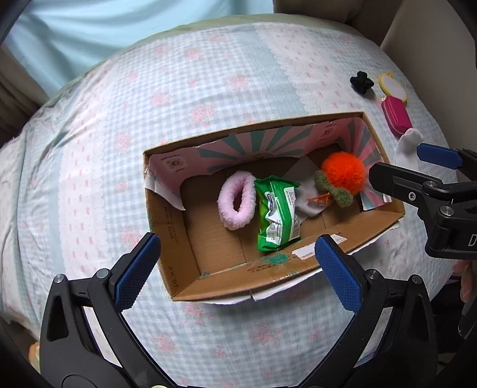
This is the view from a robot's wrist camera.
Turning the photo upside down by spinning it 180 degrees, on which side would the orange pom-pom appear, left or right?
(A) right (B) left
(B) left
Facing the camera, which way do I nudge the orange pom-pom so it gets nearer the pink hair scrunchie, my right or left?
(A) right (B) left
(A) right
